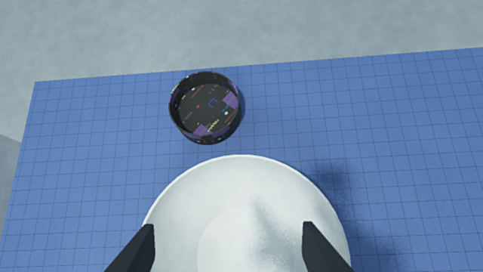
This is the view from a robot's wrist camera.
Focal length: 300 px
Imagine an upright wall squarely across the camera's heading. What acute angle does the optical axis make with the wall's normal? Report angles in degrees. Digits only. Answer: 70
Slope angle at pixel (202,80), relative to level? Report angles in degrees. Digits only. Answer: 89
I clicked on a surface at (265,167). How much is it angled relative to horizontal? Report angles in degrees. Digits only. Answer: 78
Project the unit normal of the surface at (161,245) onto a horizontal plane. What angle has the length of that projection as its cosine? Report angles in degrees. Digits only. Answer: 27
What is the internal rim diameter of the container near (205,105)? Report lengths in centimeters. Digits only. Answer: 7.9
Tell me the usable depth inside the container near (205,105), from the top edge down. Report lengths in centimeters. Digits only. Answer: 2.8
